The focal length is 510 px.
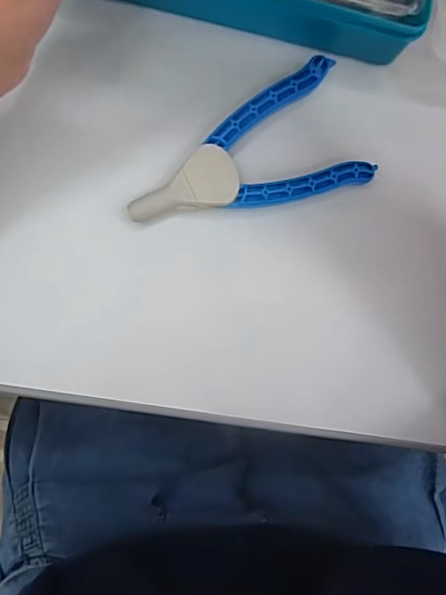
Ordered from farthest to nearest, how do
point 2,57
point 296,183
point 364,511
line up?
point 364,511 > point 296,183 > point 2,57

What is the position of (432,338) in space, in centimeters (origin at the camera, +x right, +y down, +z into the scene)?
(12.2, 2.4, 29.2)

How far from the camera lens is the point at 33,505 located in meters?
0.41

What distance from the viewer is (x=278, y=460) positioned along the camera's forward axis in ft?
1.38

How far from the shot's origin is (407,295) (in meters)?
0.29

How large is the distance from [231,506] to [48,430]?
0.534ft

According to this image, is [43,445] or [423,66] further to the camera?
[43,445]

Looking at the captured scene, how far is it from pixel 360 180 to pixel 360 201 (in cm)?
1.8

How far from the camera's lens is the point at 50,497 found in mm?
408

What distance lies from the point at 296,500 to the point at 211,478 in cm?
7.1

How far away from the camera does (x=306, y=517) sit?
0.39 metres

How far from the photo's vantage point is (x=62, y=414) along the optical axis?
0.42 meters

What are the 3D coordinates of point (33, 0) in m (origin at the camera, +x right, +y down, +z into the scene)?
(-0.063, -0.100, 0.176)

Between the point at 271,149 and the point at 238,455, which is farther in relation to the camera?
the point at 238,455

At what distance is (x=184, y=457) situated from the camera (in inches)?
16.69

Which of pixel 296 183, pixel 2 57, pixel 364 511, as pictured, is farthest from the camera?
pixel 364 511

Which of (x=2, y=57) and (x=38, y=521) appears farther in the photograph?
(x=38, y=521)

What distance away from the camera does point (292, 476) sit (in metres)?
0.41

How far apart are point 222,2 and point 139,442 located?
31.9 centimetres

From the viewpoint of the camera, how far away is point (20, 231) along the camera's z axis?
0.27 metres

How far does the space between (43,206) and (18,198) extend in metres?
0.01

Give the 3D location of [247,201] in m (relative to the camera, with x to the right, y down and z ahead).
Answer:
(0.013, -0.051, 0.272)

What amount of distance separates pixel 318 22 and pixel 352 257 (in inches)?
4.94
